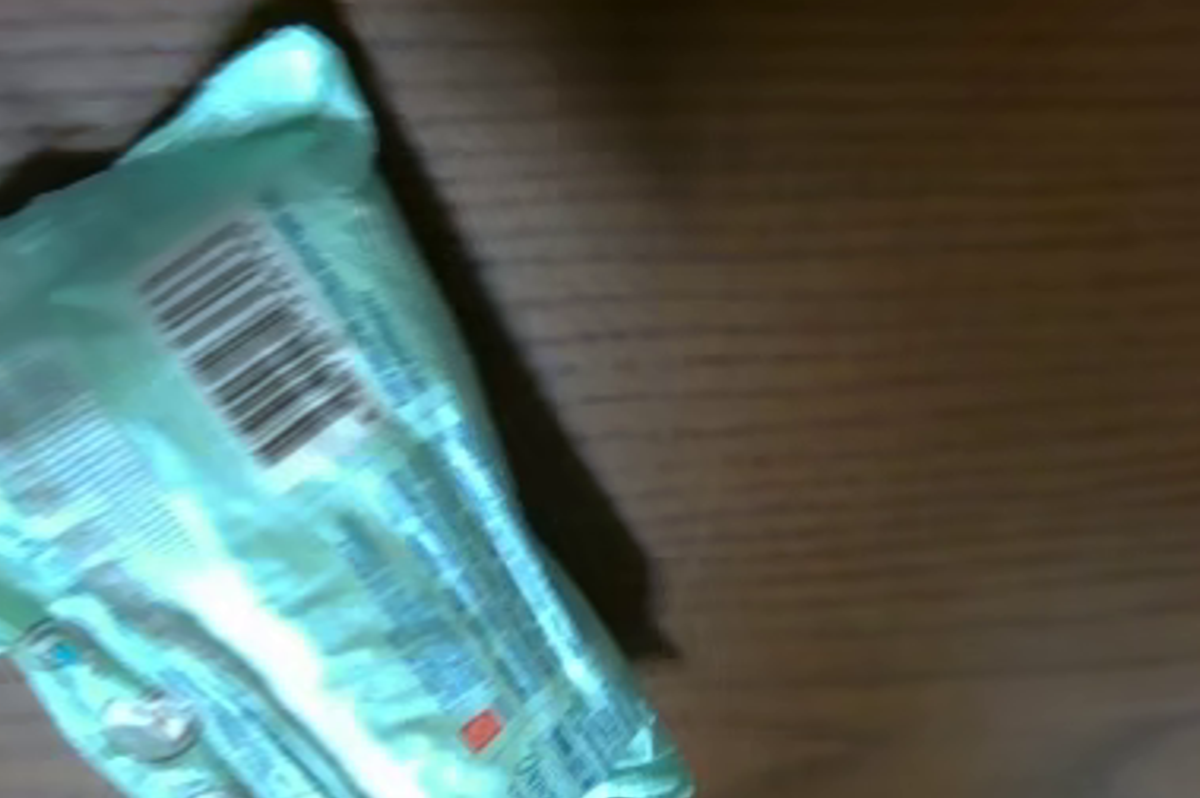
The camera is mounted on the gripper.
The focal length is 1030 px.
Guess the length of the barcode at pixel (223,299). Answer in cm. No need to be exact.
2 centimeters
